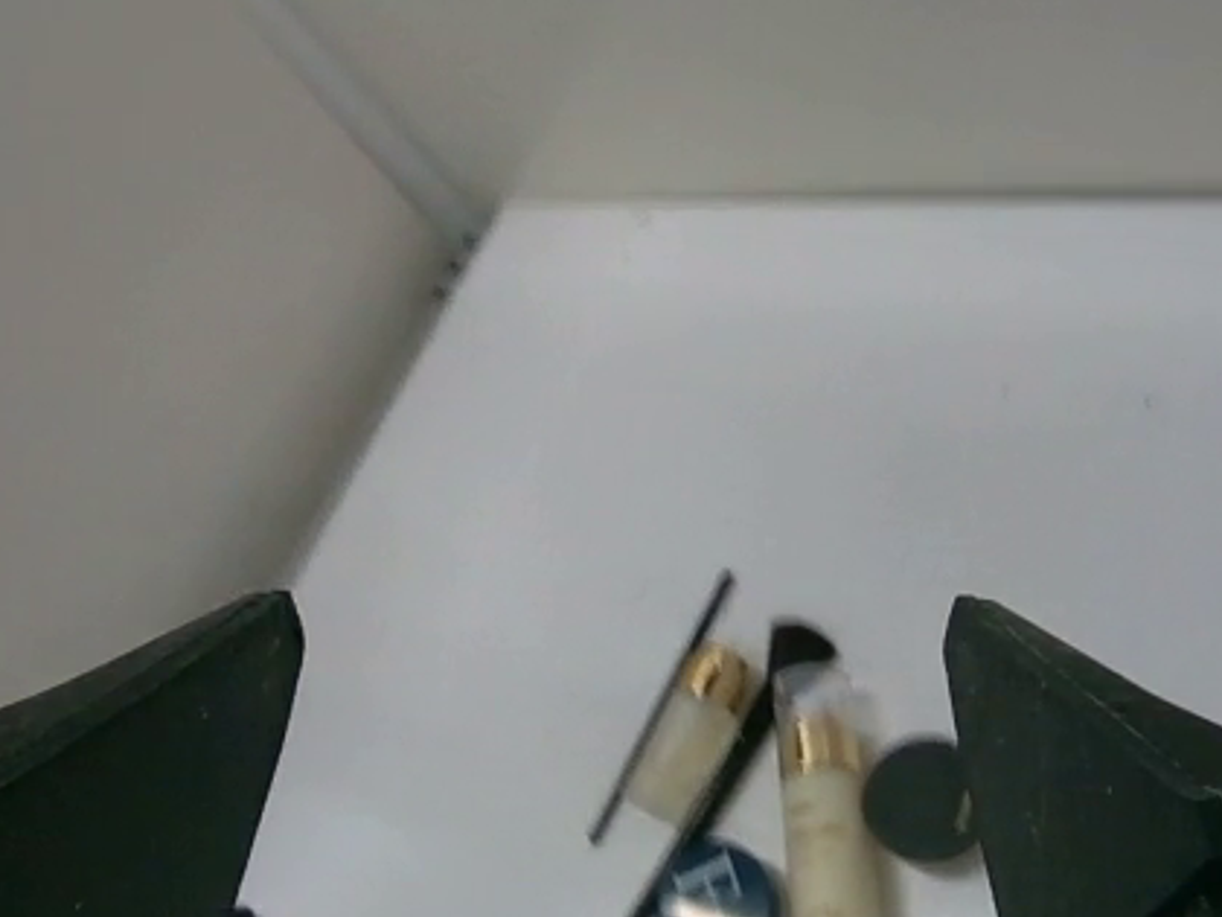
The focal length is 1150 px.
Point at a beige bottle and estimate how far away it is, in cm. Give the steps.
Location: (839, 915)
Edge pixels: (786, 854), (873, 845)
Size in the image = √((873 - 786)² + (854 - 845)²) = 87 px
Actual size ≈ 4.2 cm
Distance = focal length × actual size / size in the image = 1150 × 4.2 / 87 = 55.5 cm
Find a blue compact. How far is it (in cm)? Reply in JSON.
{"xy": [723, 906], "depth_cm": 56.7}
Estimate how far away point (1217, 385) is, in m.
0.622
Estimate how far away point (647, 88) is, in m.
0.807
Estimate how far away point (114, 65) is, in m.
0.790
